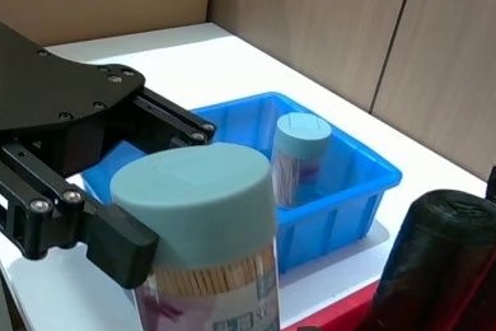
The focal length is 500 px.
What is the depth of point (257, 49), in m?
0.84
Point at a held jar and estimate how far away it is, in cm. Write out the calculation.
Position in the image: (207, 281)
Endpoints: (136, 298), (276, 270)
Apparent span = √((276 − 136)² + (298 − 270)²) = 143 px
True span ≈ 4.3 cm
Depth = focal length × true span / apparent span = 500 × 4.3 / 143 = 15.0 cm
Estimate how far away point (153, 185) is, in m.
0.14
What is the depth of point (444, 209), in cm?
23.4
